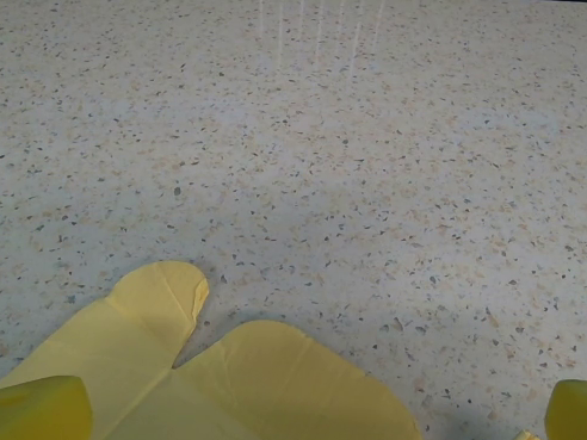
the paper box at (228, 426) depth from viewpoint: 15.5 centimeters
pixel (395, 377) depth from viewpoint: 17.0 centimeters
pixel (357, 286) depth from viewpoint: 19.6 centimeters
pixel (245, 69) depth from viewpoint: 30.4 centimeters
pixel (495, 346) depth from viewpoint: 18.0 centimeters
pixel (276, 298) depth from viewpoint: 19.1 centimeters
